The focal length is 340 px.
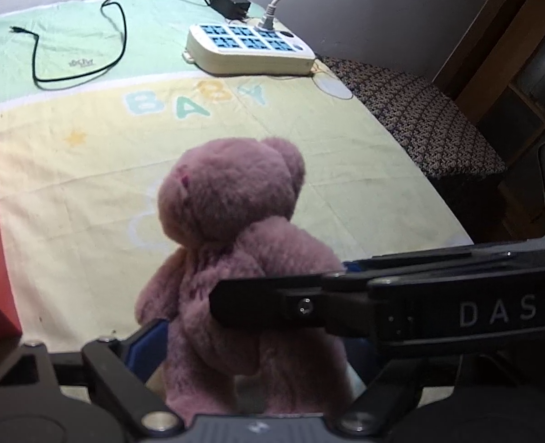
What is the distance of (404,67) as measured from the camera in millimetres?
1063

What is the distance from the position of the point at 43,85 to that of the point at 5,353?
0.925 feet

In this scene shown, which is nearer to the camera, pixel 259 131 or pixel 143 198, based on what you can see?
pixel 143 198

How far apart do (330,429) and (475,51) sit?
1460 mm

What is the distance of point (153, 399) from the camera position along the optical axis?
0.065 m

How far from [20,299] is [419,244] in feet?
1.135

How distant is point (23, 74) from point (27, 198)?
7.86 inches

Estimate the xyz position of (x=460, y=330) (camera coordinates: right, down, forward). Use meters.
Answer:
(0.043, 0.024, 0.066)

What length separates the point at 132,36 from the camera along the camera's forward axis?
0.390 m

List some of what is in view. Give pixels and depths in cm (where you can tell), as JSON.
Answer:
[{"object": "white power strip", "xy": [251, 48], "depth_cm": 38.5}, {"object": "yellow baby blanket", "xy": [91, 174], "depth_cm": 24.2}, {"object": "mauve plush bear", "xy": [237, 256], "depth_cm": 12.1}, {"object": "black cable", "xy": [125, 32]}, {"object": "dark patterned cushion", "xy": [419, 119], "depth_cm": 83.0}]

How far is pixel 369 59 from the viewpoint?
3.123 feet

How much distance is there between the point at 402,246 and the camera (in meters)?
0.311

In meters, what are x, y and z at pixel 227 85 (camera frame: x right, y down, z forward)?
(-0.052, -0.161, 0.376)

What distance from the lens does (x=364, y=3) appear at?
76.1cm

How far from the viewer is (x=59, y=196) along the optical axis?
221mm

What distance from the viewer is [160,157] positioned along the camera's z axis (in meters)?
0.276

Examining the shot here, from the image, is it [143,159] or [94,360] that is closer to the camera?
[94,360]

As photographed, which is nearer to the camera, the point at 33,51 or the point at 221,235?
the point at 221,235
